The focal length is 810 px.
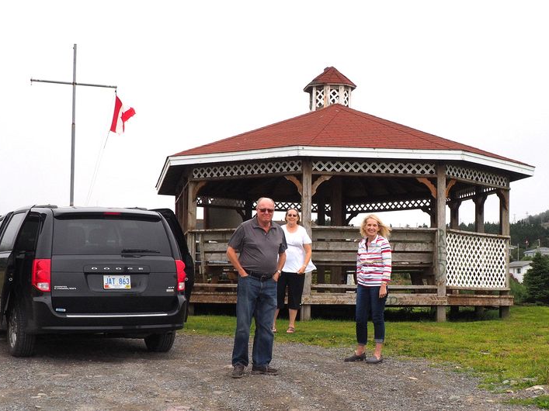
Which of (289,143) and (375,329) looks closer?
(375,329)

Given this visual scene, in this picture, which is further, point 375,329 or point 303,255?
point 303,255

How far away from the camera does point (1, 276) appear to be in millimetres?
9505

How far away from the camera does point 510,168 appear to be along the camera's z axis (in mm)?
16845

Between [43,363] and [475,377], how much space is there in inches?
178

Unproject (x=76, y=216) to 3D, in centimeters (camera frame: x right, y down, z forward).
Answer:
(-218, 12, 887)

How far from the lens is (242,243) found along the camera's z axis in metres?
8.14

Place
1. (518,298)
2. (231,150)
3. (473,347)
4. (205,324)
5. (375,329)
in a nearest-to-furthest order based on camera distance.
(375,329)
(473,347)
(205,324)
(231,150)
(518,298)

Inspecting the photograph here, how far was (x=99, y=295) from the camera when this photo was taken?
8.58 metres

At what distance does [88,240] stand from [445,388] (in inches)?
160

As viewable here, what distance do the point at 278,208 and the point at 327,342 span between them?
11984 mm

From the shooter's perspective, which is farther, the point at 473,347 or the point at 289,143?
the point at 289,143

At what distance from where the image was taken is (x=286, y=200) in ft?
76.9

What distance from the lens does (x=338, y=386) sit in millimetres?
7471

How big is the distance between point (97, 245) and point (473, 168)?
1001cm

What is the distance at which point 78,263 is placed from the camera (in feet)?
28.1

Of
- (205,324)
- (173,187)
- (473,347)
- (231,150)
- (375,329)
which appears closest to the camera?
(375,329)

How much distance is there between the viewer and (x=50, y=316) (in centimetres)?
843

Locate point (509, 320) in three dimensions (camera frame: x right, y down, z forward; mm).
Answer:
(4782, 2344, 16531)

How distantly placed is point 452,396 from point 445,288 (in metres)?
8.93

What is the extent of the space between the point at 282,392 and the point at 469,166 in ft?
34.4

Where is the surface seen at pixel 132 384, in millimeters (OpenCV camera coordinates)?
(-1288, 1622, 7316)

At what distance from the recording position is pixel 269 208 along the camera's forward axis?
802cm
